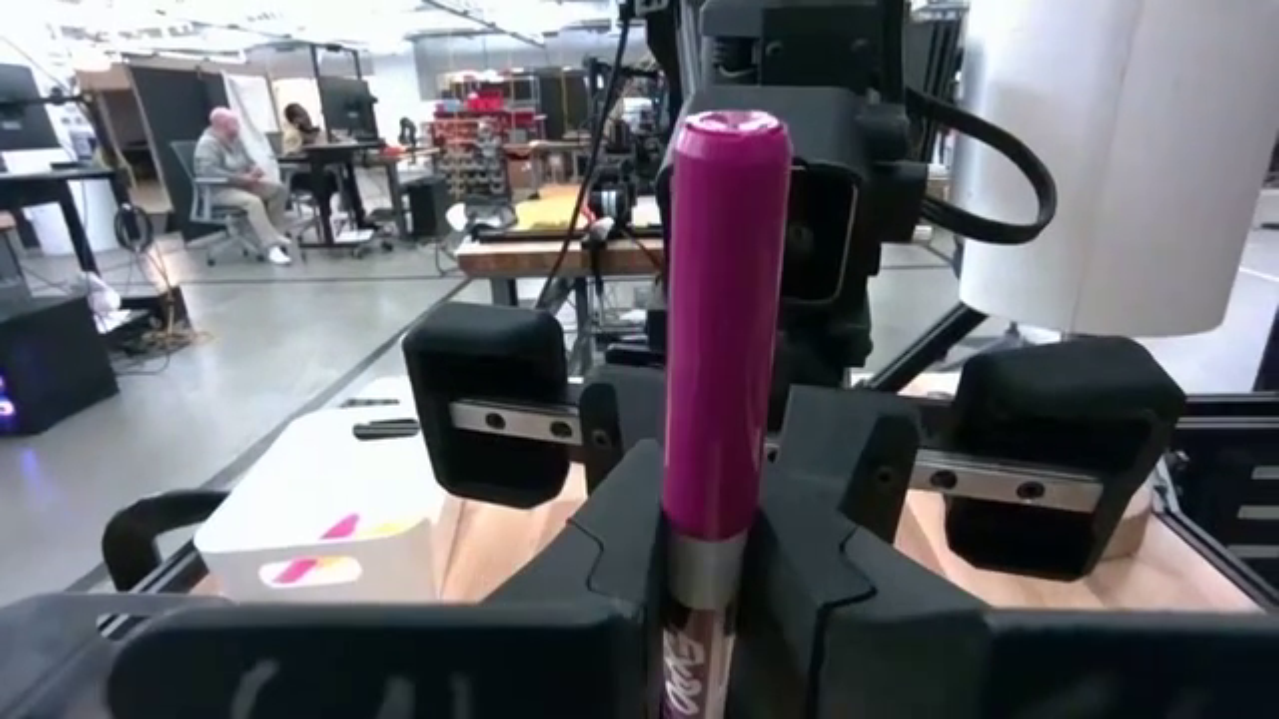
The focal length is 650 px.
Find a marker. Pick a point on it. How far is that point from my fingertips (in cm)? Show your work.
Where the fingertips would meet: at (703, 477), depth: about 11.0 cm
Marker: at (734, 140), depth: about 5.5 cm
Forward = object depth - fingertip depth = 5.5 - 11.0 = -5.5 cm
Right of the fingertips: about -0.2 cm
Down from the fingertips: about -3.8 cm
Total distance = sqrt(forward^2 + right^2 + down^2) = sqrt((-5.5)^2 + (-0.2)^2 + (-3.8)^2) = 6.7 cm
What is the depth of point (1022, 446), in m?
0.158
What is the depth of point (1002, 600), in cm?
42.6
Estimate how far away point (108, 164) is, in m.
3.850
